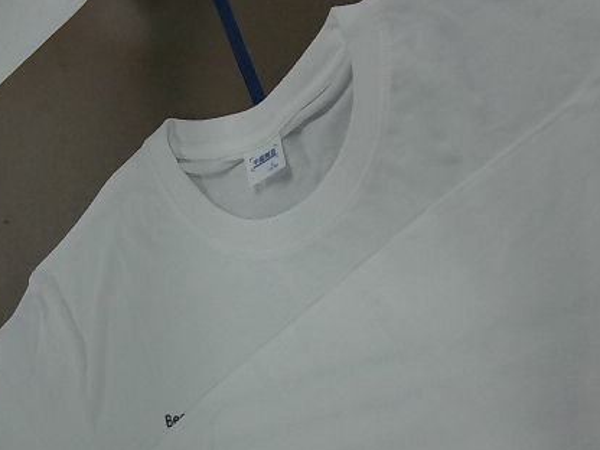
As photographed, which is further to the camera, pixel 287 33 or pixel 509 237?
pixel 287 33

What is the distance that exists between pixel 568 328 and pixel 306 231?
0.15 meters

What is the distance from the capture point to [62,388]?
52.6cm

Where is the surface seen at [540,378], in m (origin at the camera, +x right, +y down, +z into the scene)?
(0.117, 0.075, 0.338)

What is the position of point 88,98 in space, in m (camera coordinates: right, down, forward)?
(-0.167, -0.100, 0.516)

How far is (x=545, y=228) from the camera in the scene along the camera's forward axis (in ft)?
1.11

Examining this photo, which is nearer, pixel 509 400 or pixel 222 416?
pixel 509 400

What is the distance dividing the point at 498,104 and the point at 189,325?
0.25 metres

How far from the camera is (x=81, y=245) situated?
517 millimetres

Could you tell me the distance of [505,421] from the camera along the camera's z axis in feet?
1.14

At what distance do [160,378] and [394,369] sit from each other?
0.18 m

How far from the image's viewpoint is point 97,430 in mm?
504

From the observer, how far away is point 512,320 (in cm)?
34.5

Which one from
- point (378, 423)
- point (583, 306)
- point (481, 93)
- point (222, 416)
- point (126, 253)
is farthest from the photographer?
point (126, 253)

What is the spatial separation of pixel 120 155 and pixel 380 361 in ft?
0.82

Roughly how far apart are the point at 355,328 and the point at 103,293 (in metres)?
0.21

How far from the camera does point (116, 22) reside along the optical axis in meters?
0.50

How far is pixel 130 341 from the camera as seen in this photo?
0.49 meters

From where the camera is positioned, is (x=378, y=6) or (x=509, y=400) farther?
(x=378, y=6)

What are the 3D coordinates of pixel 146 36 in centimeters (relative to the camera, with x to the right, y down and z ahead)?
(-11.4, -13.9, 48.3)

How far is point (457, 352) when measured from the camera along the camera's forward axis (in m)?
0.36

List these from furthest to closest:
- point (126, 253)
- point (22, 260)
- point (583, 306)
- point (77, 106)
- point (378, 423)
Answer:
1. point (22, 260)
2. point (77, 106)
3. point (126, 253)
4. point (378, 423)
5. point (583, 306)

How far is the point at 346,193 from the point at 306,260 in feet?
0.16
